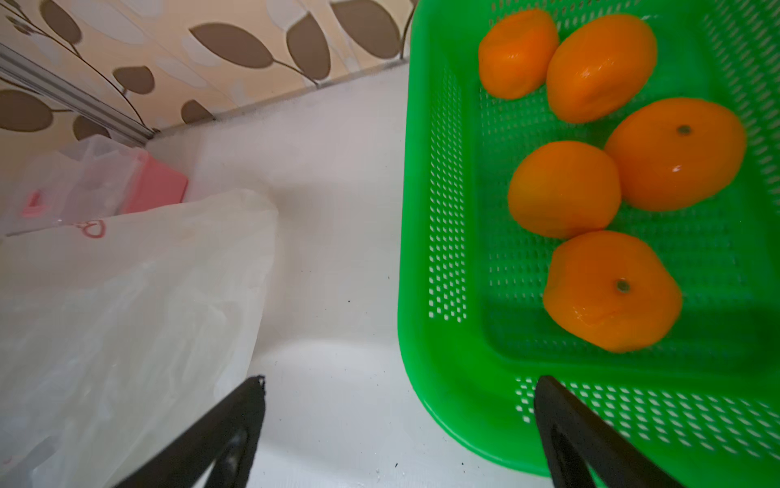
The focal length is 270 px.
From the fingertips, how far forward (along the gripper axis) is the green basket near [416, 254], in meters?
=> 0.107
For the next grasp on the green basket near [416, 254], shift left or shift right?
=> right
